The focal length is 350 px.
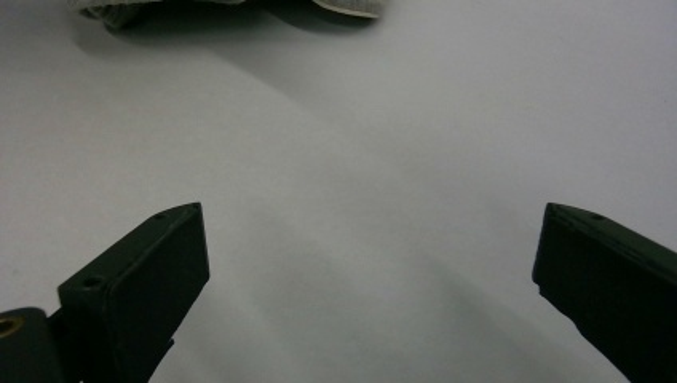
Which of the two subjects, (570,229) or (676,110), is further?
(676,110)

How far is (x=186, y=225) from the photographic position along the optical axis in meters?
0.07

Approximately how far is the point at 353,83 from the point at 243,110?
56 mm

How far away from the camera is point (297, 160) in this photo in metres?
0.15

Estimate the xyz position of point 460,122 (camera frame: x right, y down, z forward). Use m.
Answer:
(0.058, -0.033, 0.163)

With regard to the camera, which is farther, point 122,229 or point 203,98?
point 203,98

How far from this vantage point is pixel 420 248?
0.415 feet

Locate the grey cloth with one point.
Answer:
(104,7)

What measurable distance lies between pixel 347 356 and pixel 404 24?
185mm

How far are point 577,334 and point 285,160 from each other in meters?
0.12

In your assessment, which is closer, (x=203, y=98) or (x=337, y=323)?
(x=337, y=323)

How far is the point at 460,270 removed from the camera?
0.12m

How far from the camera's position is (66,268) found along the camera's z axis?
0.12m

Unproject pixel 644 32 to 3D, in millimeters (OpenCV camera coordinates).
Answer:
(190, -98, 214)

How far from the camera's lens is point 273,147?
0.15m

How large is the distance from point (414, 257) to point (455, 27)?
0.508 ft

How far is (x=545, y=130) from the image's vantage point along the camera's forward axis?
6.43 inches

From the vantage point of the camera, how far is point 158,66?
0.575 feet
